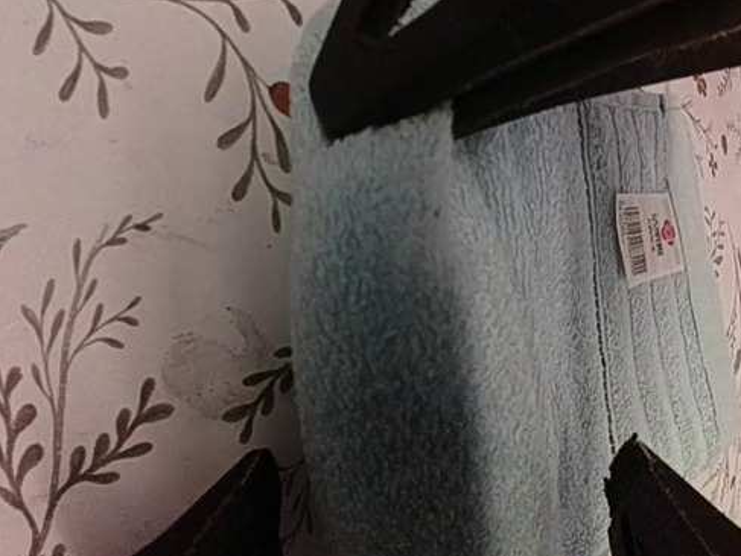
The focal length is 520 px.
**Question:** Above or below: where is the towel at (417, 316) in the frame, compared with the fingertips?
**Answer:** The towel at (417, 316) appears above the fingertips in the frame.

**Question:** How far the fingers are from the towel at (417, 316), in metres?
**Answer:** 0.038 metres from the fingertips.

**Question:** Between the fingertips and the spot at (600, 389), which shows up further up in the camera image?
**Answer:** The spot at (600, 389) is further up in the camera image.

